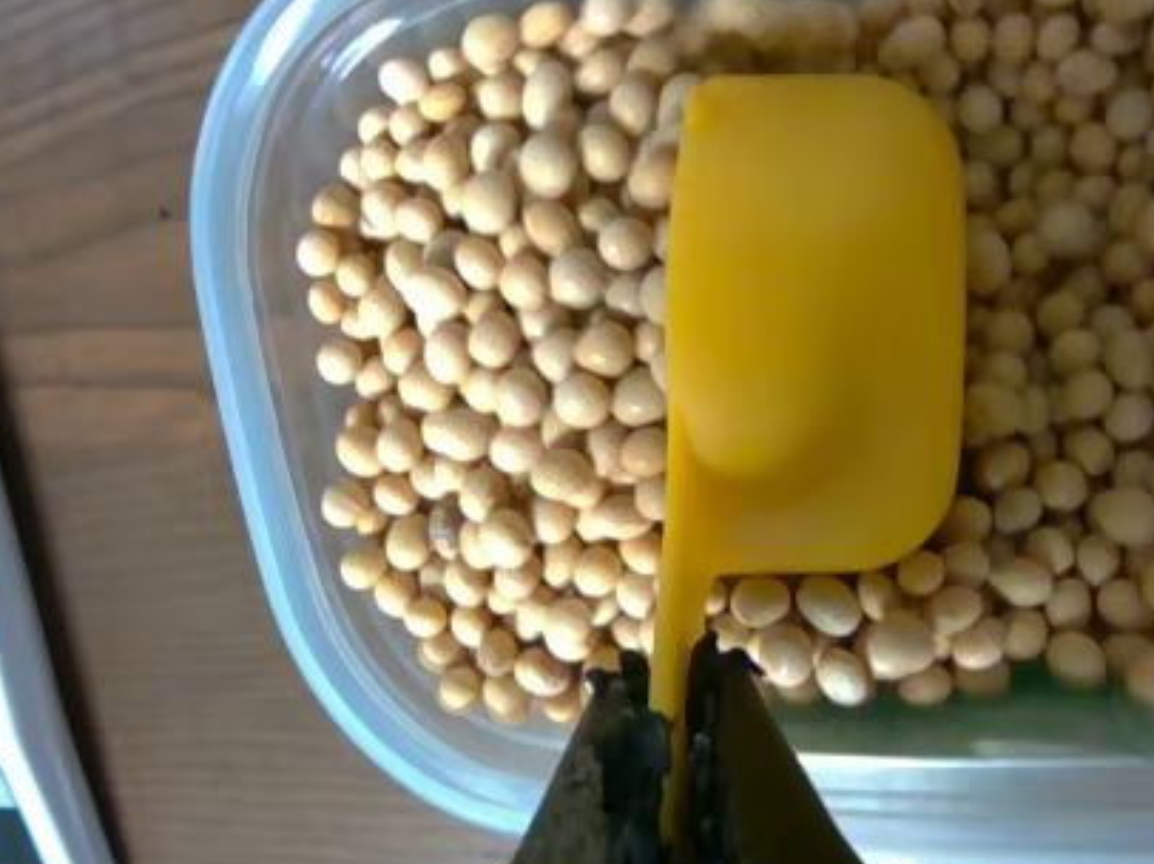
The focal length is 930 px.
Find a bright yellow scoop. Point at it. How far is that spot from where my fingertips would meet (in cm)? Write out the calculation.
Where the fingertips would meet: at (639, 748), depth ≈ 9.5 cm
Bright yellow scoop: at (817, 231), depth ≈ 9.9 cm
Ahead = object depth - fingertip depth = 9.9 - 9.5 = 0.4 cm
Right of the fingertips ≈ 1.9 cm
Down from the fingertips ≈ -5.4 cm
Total distance = sqrt(ahead^2 + right^2 + down^2) = sqrt(0.4^2 + 1.9^2 + (-5.4)^2) = 5.7 cm
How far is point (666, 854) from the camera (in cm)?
7.1
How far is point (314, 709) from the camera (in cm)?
22.9
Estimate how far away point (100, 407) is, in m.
0.237
